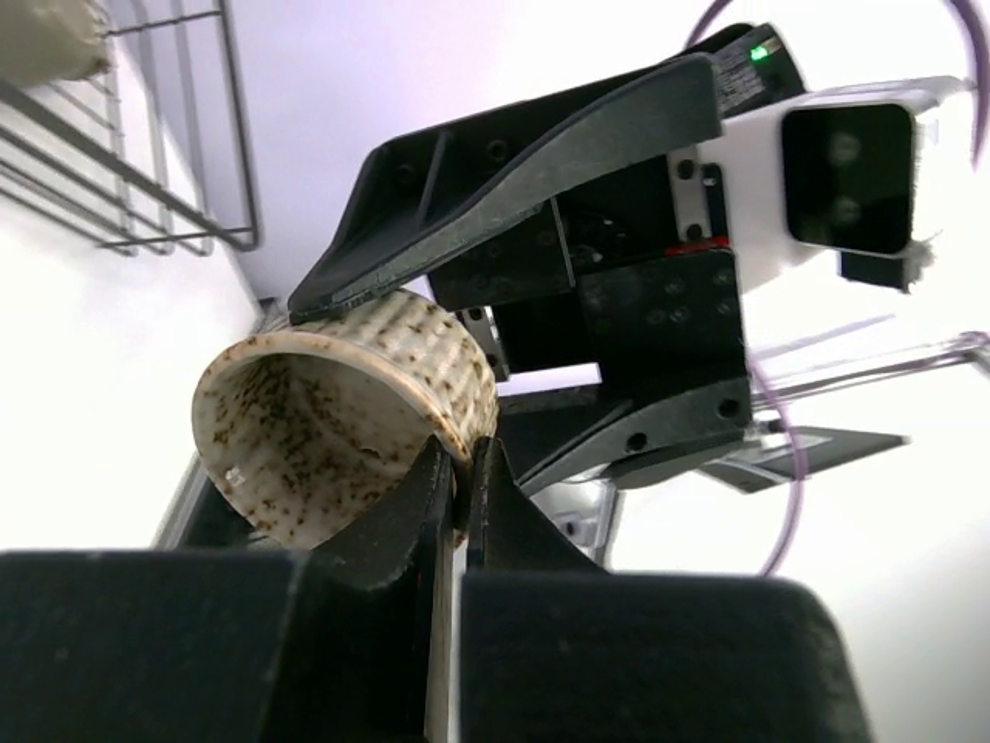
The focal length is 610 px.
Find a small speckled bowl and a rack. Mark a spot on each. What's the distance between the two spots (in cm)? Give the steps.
Small speckled bowl: pixel (314, 414), depth ≈ 17.3 cm
Rack: pixel (56, 169), depth ≈ 41.0 cm
Gap across the image ≈ 29.1 cm
Depth gap = 41.0 − 17.3 = 23.7 cm
Distance = √(gap across the image² + depth gap²) = √(29.1² + 23.7²) = 37.5 cm
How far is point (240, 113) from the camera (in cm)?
47.2
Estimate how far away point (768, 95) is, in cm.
22.2
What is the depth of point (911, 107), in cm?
14.4
